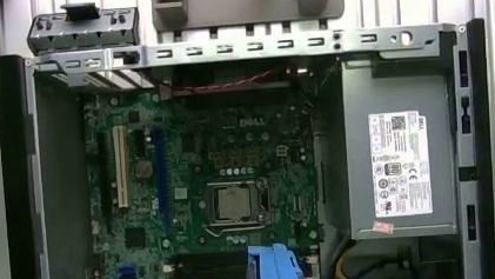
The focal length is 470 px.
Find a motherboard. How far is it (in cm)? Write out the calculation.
Pixel: (200, 177)
Opposite edges: (92, 207), (316, 193)
Size in pixels = sqrt((316 - 92)^2 + (207 - 193)^2) = 224 px
Actual size ≈ 24.0 cm
Distance from the camera = focal length * actual size / size in pixels = 470 * 24.0 / 224 = 50.4 cm
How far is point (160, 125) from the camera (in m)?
0.494
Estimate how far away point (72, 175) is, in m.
0.456
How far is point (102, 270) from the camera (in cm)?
49.7
